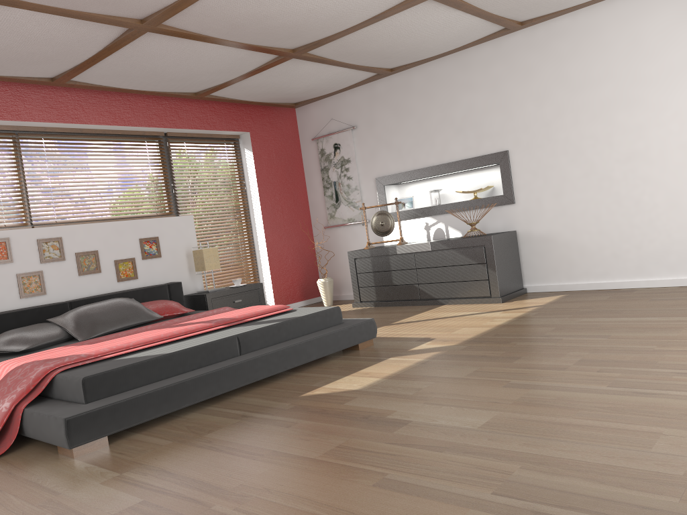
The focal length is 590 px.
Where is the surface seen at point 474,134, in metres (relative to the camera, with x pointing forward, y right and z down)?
(5.86, 1.29, -1.21)

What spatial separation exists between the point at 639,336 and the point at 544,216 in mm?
2321

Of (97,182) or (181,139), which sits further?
(181,139)

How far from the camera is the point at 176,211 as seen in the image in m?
6.24

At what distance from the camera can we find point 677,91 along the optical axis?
468 cm

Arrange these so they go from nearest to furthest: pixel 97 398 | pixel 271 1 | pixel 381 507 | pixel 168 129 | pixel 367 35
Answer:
pixel 381 507, pixel 97 398, pixel 271 1, pixel 367 35, pixel 168 129

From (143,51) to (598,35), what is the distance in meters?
3.70

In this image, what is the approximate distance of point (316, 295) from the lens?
24.3 feet

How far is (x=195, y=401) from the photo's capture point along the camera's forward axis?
304cm

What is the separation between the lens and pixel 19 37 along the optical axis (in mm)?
3799

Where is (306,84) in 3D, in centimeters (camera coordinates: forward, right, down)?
(592, -37, -172)

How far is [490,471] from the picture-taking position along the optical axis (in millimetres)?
1872

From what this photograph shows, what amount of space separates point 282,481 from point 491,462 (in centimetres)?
70

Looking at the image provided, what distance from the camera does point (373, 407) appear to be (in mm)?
2721

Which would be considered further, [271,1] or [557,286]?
[557,286]

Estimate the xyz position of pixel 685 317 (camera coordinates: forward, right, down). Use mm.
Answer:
(3668, 2107, 370)

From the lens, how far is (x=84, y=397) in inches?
109

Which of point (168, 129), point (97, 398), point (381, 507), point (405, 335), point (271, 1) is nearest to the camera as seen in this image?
point (381, 507)

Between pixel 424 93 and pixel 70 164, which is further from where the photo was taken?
pixel 424 93

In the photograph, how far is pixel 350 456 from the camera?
7.10 ft

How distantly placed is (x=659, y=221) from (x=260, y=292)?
145 inches

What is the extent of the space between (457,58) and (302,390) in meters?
4.02

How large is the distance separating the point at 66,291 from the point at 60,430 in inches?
107
